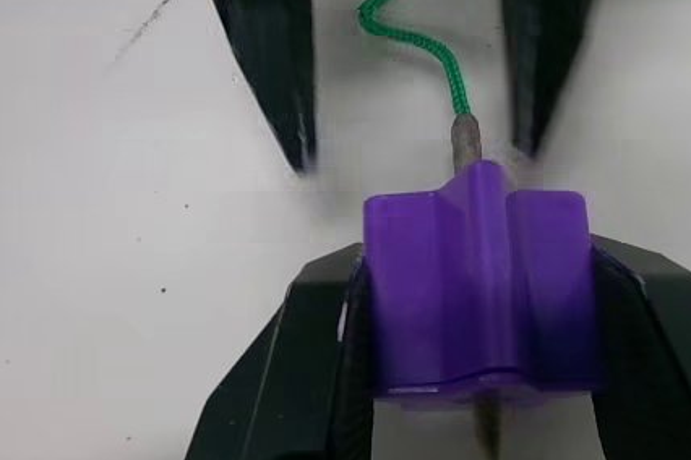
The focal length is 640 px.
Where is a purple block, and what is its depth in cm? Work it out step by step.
Position in the image: (476, 264)
Opposite edges: (472, 166), (488, 388)
Apparent size = √((488 - 472)² + (388 - 166)²) = 223 px
True size ≈ 2.8 cm
Distance = focal length · true size / apparent size = 640 · 2.8 / 223 = 8.0 cm
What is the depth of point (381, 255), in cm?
8.6
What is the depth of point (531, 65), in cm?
9.0
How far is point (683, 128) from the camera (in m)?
0.118
